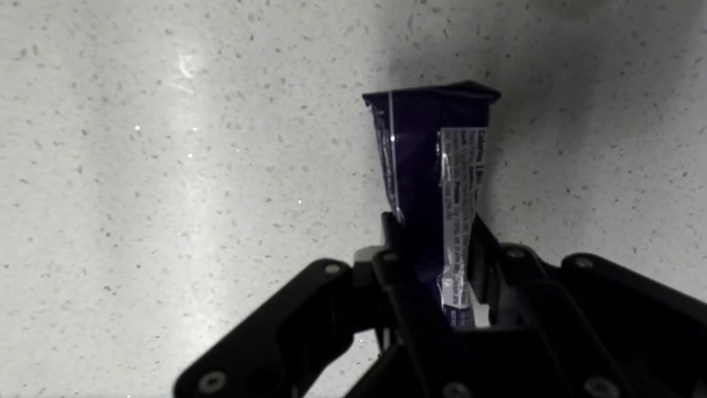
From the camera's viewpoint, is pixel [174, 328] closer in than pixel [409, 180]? No
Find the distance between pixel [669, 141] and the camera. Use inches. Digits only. 8.0
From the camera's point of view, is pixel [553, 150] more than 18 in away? No
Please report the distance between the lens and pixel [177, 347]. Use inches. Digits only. 8.9
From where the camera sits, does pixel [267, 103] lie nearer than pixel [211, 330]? Yes
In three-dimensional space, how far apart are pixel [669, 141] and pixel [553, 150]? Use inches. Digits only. 2.3
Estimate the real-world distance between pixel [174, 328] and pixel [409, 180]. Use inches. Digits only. 6.4
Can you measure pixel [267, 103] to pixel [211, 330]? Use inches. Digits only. 5.1
